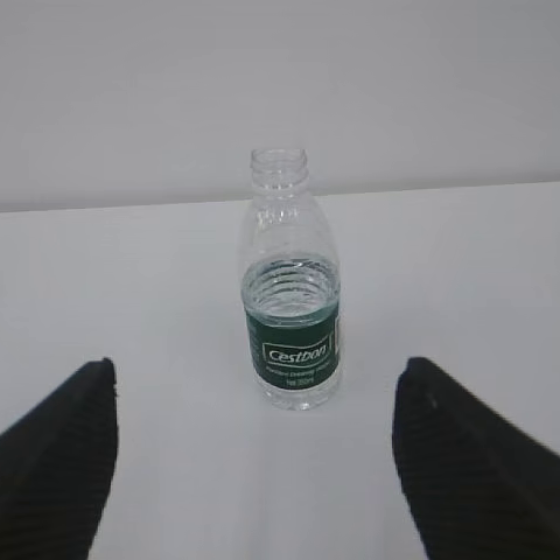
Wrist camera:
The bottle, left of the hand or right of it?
Right
